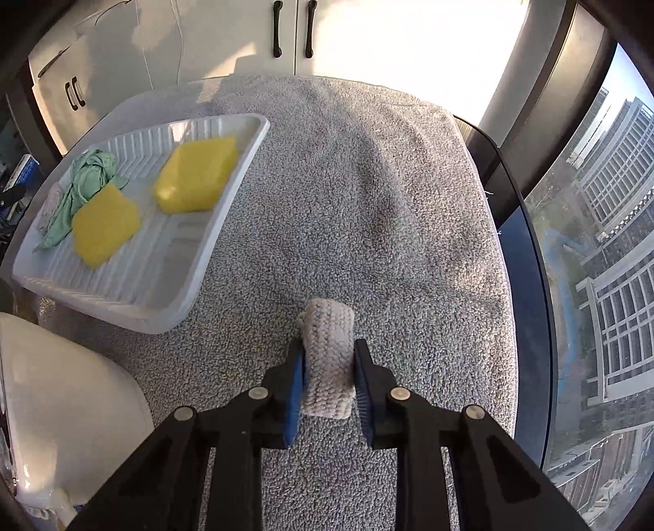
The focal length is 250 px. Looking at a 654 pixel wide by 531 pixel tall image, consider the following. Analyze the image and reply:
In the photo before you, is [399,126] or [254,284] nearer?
[254,284]

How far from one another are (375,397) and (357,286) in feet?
0.27

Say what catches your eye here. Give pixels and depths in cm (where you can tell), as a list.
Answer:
- beige knitted cloth roll [329, 360]: 10.6 cm
- dark table [527, 244]: 19.4 cm
- tray [171, 294]

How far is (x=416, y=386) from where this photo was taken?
125 millimetres

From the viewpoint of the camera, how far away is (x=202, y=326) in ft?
0.43

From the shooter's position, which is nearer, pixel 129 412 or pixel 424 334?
pixel 129 412

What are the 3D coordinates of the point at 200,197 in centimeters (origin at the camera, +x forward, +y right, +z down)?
(15.1, -8.9, -6.0)

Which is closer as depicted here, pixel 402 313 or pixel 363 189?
pixel 402 313

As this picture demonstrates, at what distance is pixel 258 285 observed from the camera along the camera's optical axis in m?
0.14

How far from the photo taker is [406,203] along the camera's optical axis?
18.3 cm

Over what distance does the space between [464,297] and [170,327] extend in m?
0.17

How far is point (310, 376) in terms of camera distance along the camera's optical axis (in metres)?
0.10

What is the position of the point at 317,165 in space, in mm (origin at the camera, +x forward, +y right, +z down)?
(195, -9, -100)

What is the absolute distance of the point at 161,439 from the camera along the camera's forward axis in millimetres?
51

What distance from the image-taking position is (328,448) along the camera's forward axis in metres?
0.11

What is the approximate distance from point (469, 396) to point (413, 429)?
92mm

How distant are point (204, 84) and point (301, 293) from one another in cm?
43.6

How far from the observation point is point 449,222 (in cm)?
18.1
